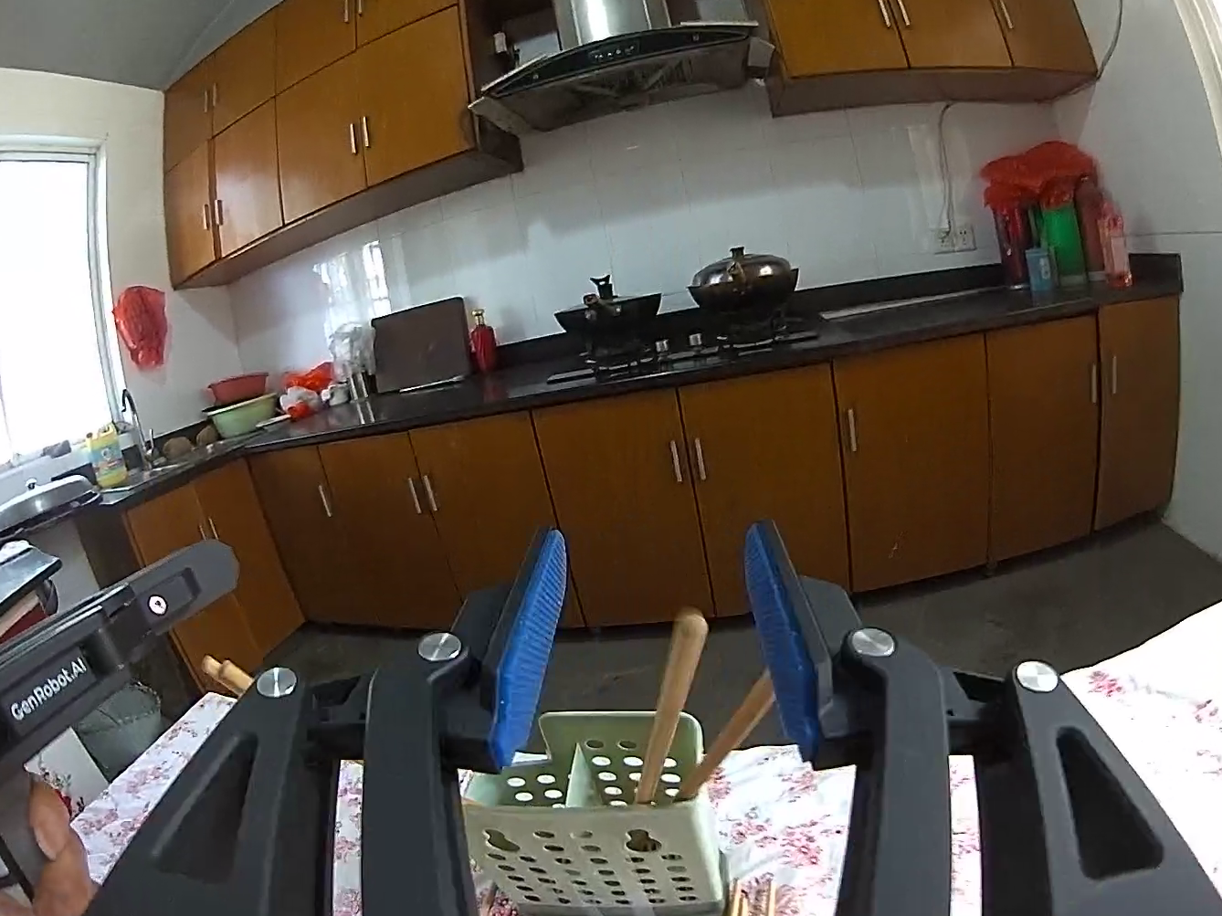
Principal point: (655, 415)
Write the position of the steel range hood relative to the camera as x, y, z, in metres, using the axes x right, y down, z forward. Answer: (-0.089, -0.923, 1.334)
